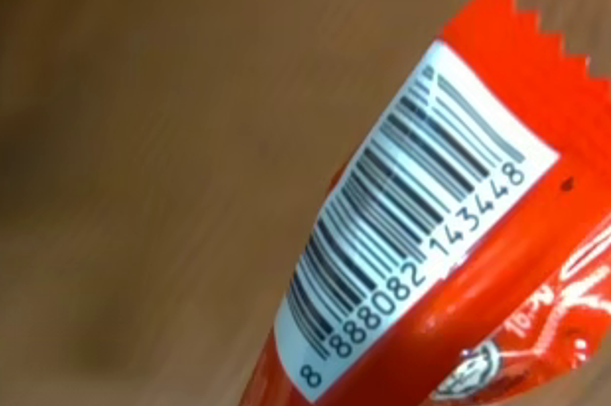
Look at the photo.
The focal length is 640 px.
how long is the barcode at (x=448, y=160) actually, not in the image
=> 3.6 centimeters or so.
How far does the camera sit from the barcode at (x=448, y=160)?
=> It's roughly 6.6 centimeters from the lens.
